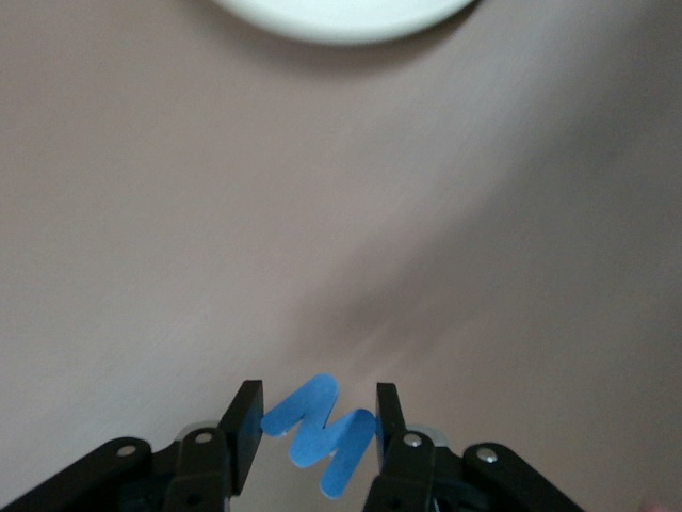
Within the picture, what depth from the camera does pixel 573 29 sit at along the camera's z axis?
22.0cm

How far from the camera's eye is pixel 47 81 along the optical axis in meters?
0.21

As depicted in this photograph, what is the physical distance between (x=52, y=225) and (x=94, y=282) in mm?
37

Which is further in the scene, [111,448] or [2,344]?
[2,344]

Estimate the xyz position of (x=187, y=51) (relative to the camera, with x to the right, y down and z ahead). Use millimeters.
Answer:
(-83, -110, 216)

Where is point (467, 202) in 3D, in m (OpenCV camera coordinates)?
(0.066, -0.031, 0.220)

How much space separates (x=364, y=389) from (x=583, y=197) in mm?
157

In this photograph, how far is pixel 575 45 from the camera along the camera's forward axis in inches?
8.67

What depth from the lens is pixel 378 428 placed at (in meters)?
0.14

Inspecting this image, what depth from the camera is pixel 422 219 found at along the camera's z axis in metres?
0.22

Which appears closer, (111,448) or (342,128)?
(111,448)

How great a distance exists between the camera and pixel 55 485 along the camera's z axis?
3.72 inches

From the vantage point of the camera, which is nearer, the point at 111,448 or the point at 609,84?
the point at 111,448

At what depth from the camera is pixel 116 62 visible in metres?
0.21

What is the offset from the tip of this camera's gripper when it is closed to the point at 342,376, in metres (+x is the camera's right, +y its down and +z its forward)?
(0.009, -0.001, 0.056)

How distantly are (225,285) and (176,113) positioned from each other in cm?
9.4

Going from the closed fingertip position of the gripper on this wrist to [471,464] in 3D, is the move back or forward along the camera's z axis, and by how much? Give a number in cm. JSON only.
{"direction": "back", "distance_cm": 5.9}

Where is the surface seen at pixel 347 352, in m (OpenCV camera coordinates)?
(0.002, 0.049, 0.220)

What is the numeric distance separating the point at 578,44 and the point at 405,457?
0.755 ft

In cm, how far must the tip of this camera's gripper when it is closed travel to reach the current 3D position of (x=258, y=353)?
6.7

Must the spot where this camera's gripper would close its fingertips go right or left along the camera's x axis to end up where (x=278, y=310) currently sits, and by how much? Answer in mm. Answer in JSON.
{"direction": "left", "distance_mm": 24}

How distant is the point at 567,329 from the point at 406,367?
0.09m

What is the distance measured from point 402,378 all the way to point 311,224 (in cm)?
9.5

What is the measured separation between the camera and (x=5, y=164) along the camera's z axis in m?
0.22

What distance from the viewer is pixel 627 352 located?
8.76 inches
